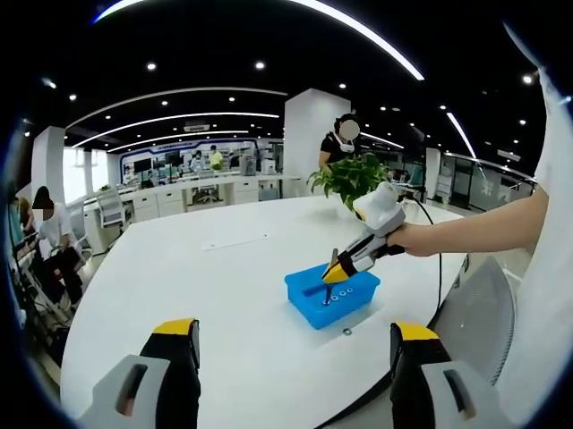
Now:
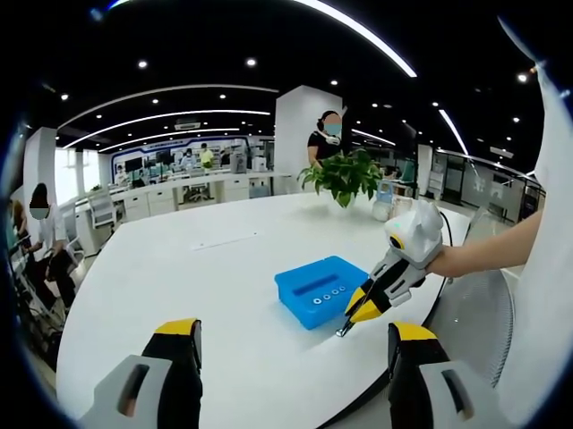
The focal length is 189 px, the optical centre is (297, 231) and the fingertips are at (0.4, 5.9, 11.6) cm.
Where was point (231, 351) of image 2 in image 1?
[238, 349]
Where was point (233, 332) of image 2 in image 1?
[241, 331]
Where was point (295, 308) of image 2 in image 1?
[304, 309]
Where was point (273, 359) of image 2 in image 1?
[281, 357]
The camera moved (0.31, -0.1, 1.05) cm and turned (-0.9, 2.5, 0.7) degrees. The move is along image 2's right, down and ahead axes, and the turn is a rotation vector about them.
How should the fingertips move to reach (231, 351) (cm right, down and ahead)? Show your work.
Match in image 1: (238, 349)
Lens distortion: too large to triangulate
Estimated depth ~ 24.0 cm
Right of the camera ~ -10.4 cm
Down from the camera ~ 18.9 cm
Offset = (right, down, depth) - fingertips = (-10.4, 18.9, 24.0) - (0.4, 5.9, 11.6) = (-10.8, 13.0, 12.4) cm
Would closing now pinch that exact spot? no
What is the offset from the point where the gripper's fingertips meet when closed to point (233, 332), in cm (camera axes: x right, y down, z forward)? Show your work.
Match in image 1: (241, 331)
Lens distortion: too large to triangulate
Estimated depth ~ 27.7 cm
Right of the camera ~ -11.1 cm
Down from the camera ~ 17.4 cm
Offset = (right, down, depth) - fingertips = (-11.1, 17.4, 27.7) - (0.4, 5.9, 11.6) = (-11.5, 11.5, 16.1) cm
Would closing now pinch that exact spot? no
